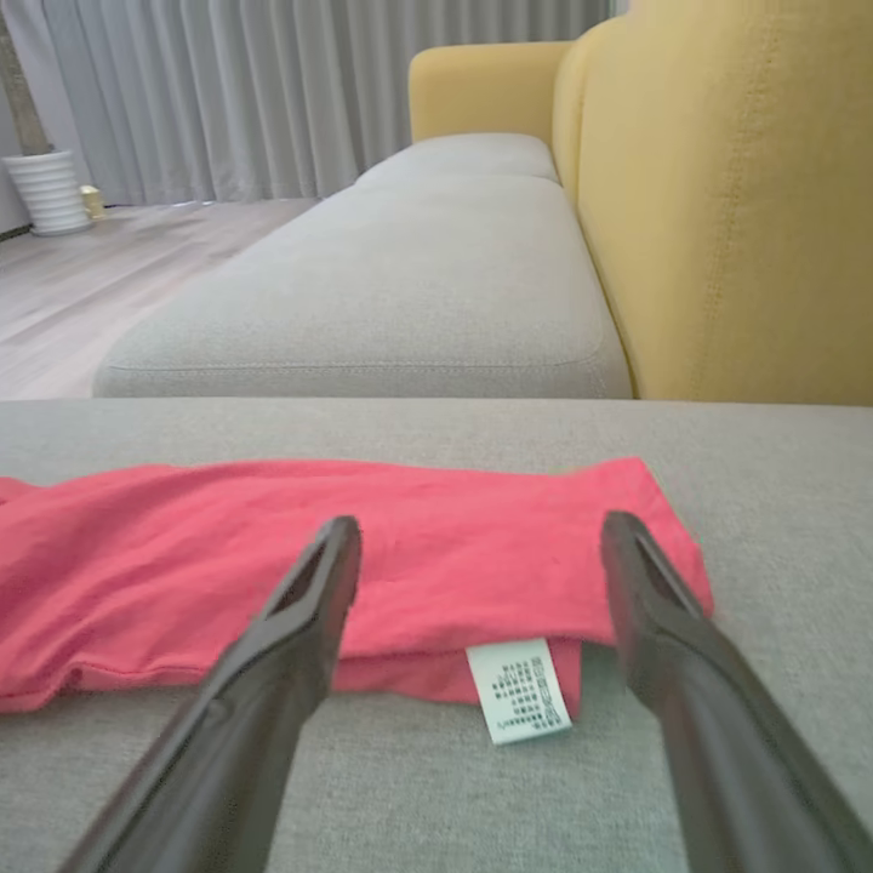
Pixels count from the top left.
how far away is the label seen at (520, 690) from the camera in this shot
7.3 inches

Grasp planning: width of the label seen at (520, 690)?
1.0 inches

